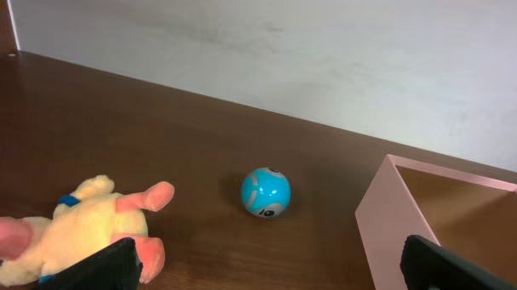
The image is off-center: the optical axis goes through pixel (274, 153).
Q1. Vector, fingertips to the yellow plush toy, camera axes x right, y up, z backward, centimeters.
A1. (-17.9, -3.8, -12.2)

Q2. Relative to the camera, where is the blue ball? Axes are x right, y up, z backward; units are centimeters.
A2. (-0.9, -4.4, -31.0)

